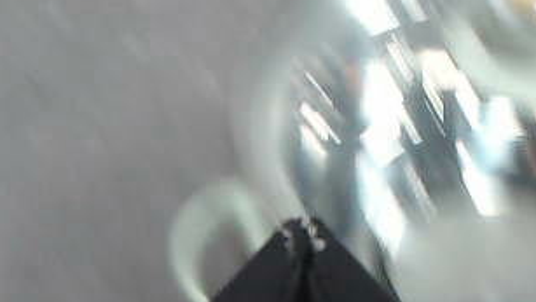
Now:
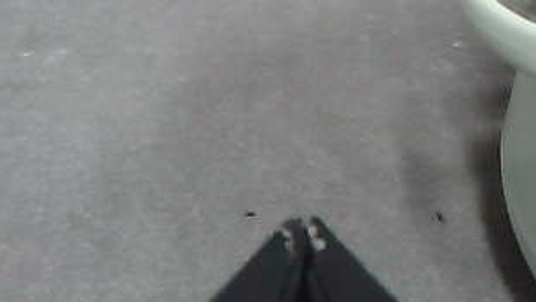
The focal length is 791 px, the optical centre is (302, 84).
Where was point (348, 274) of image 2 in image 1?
on the gripper
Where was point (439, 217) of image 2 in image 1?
out of view
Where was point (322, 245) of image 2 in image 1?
on the gripper
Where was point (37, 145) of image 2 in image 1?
out of view
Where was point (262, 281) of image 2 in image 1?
on the gripper
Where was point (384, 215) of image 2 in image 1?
out of view
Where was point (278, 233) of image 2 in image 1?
on the gripper
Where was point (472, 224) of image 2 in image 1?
out of view
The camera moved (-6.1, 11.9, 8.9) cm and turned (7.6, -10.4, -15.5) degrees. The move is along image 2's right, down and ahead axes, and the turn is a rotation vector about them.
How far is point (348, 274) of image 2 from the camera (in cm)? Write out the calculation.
Same point in image 1: it moves with the camera, so can't triangulate
Depth: about 10.7 cm
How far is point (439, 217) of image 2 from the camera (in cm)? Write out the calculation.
Same point in image 1: out of view, so can't triangulate
Depth: about 30.8 cm
